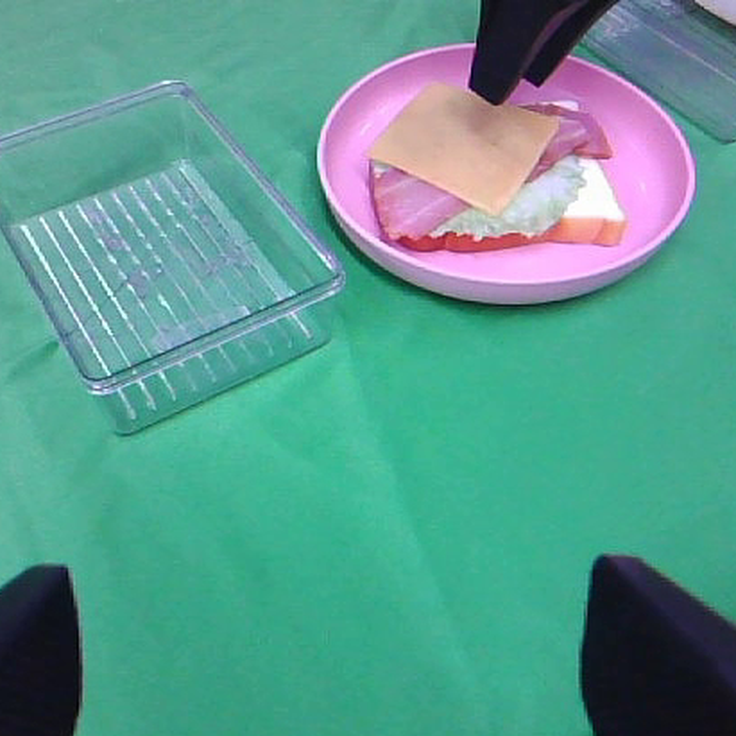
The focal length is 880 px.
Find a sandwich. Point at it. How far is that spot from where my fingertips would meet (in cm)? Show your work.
Where the fingertips would meet: pixel (327, 622), depth ≈ 12.1 cm
Sandwich: pixel (471, 174), depth ≈ 49.0 cm
Forward = object depth - fingertip depth = 49.0 - 12.1 = 36.9 cm
Right of the fingertips ≈ 8.0 cm
Down from the fingertips ≈ -15.1 cm
Straight-line distance = √(forward² + right² + down²) = √(36.9² + 8.0² + (-15.1)²) = 40.7 cm
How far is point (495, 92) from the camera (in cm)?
42.9
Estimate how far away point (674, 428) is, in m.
0.425
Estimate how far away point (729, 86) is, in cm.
53.6
